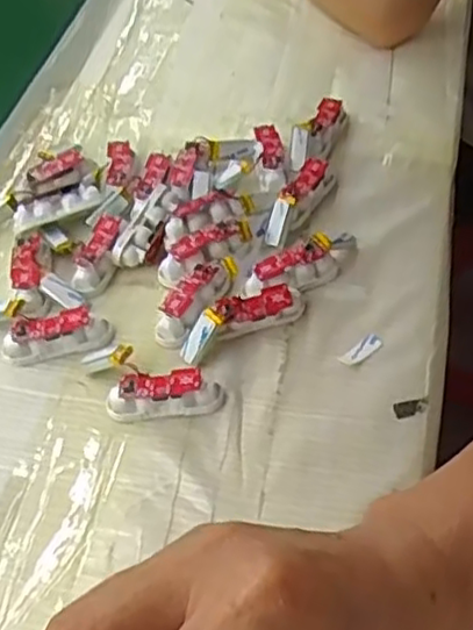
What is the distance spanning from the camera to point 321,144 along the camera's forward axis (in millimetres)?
542

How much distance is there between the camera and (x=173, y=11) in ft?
2.332

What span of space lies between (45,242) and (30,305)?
5.2 cm

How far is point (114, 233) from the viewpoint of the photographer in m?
0.499

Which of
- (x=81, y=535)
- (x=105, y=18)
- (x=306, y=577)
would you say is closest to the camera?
(x=306, y=577)

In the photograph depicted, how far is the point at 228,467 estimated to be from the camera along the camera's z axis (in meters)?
0.401

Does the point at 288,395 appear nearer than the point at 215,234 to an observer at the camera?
Yes

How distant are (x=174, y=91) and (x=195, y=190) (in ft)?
0.452

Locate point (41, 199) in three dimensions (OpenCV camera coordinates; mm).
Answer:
(-127, -75, 521)

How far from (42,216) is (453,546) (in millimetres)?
365

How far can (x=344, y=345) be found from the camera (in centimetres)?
44.4

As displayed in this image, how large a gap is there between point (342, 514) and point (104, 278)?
0.217 m

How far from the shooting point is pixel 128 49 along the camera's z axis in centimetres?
65.8

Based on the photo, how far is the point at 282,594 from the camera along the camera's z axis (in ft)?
0.623

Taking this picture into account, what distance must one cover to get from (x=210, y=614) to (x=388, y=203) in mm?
379

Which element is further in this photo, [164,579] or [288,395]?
[288,395]

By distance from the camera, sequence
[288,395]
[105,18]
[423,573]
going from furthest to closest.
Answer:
[105,18]
[288,395]
[423,573]

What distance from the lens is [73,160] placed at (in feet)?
1.773

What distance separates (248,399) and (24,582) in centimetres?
14.6

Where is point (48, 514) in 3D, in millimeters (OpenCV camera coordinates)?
(-95, 101, 394)

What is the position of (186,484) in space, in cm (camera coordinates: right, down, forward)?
(-2.5, 8.7, 39.6)

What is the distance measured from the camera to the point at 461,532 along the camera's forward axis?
0.806ft

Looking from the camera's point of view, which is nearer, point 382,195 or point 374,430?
point 374,430
